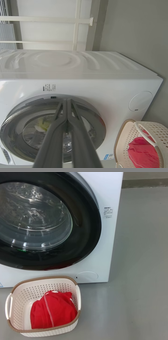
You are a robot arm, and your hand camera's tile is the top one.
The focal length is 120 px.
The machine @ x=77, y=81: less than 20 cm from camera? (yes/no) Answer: No
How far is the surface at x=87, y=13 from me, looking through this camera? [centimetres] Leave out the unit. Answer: 105.9
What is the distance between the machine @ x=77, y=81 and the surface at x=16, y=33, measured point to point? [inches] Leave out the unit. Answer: 37.8
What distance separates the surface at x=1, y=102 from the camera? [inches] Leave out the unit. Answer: 13.7
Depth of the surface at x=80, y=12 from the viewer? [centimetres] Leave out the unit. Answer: 99.6
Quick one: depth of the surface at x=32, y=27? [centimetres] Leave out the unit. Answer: 98.2
